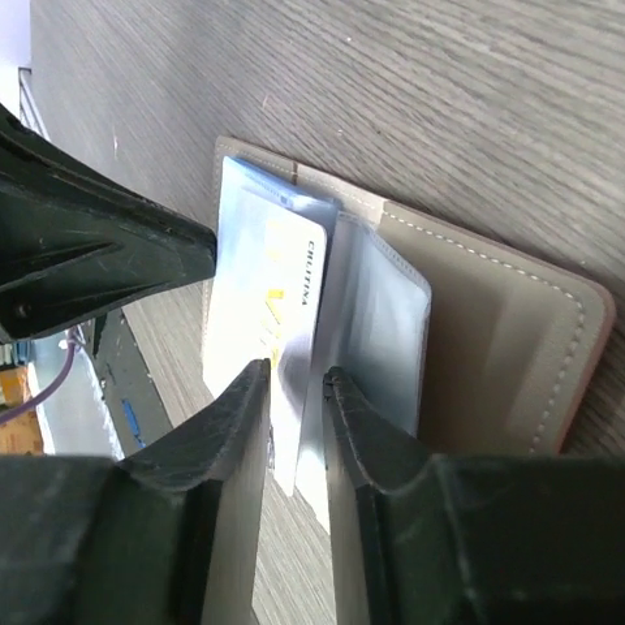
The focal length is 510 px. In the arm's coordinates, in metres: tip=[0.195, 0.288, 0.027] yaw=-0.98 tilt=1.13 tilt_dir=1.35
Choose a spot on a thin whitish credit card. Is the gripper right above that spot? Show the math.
Thin whitish credit card: pixel (271, 250)
Where the gripper would land: (294, 373)
Offset right in the image ≈ -0.013 m
Offset up in the image ≈ 0.035 m
Image right, in the arm's axes = (cos(yaw), sin(yaw)) = (cos(-0.98), sin(-0.98)) = (0.557, -0.830)
Image up, in the arm's axes = (-sin(yaw), cos(yaw)) = (0.830, 0.557)
Move = offset right * image right + offset up * image up = -0.013 * (0.557, -0.830) + 0.035 * (0.830, 0.557) = (0.022, 0.030) m
Target = tip + move = (0.195, 0.288) + (0.022, 0.030) = (0.217, 0.318) m
Distance to move = sqrt(0.022^2 + 0.030^2) = 0.037 m
Lined up (within 0.02 m)? 0.037 >= 0.02, so no
